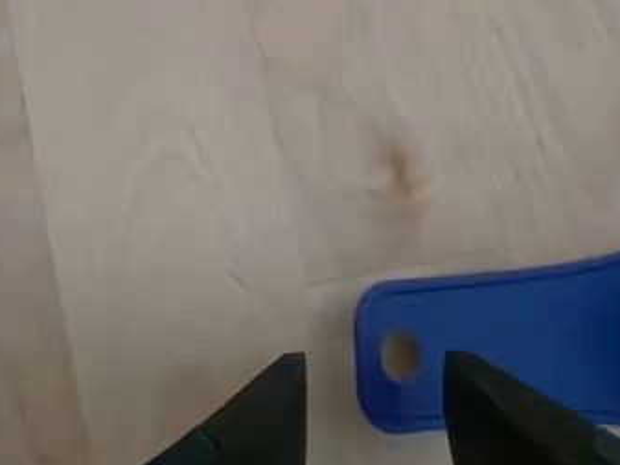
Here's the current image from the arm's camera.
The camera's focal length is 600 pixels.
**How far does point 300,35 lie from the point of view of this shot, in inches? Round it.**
Roughly 5 in.

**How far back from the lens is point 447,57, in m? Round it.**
Roughly 0.14 m.

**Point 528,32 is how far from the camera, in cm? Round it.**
Roughly 15 cm.

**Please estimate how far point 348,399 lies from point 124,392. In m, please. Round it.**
Roughly 0.04 m.

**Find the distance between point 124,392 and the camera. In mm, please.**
Roughly 110 mm.

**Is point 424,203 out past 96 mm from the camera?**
Yes.

